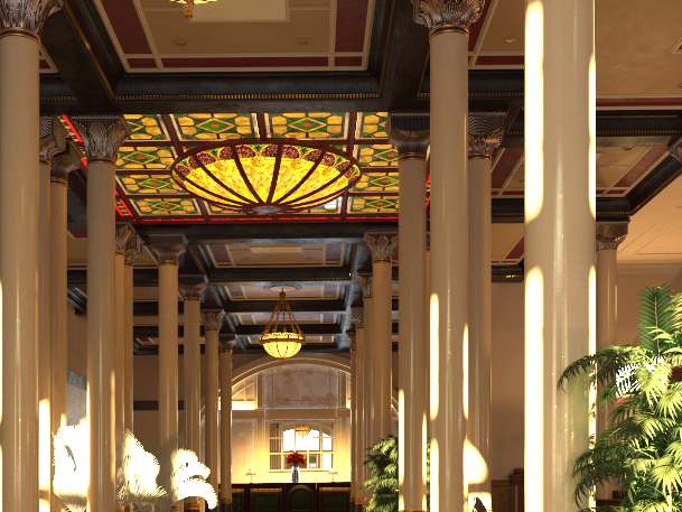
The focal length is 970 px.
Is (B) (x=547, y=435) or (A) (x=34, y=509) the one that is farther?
(A) (x=34, y=509)

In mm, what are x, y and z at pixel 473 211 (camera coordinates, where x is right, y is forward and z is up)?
(1647, 12766, 533)

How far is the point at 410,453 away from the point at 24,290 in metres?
5.31

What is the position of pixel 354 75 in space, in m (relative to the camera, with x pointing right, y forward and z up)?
(0.12, 12.50, 2.09)

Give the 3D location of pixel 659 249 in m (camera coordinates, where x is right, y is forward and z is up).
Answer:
(6.93, 21.98, 0.11)

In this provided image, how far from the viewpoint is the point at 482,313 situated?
12.5m

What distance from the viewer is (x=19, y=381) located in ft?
28.7

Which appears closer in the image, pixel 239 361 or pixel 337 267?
pixel 337 267

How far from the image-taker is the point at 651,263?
76.6 ft

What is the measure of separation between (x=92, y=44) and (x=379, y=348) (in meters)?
8.48

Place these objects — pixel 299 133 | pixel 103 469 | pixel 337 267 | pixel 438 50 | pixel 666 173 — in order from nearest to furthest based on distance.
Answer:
pixel 438 50, pixel 103 469, pixel 299 133, pixel 666 173, pixel 337 267

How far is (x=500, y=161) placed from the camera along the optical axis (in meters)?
15.8

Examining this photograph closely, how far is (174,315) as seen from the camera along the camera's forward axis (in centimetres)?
1809

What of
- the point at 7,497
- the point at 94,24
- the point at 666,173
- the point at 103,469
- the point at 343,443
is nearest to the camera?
the point at 7,497

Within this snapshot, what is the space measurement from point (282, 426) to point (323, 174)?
19.9m

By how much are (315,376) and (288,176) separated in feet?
65.0

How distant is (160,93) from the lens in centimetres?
1249

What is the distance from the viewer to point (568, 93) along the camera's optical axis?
5.07m

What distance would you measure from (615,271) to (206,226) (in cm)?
754

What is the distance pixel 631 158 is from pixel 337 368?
19509mm

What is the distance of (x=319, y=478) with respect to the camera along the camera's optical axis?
3331cm

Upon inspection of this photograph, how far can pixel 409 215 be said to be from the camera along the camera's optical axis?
1272 cm

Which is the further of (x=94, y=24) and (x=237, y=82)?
(x=237, y=82)
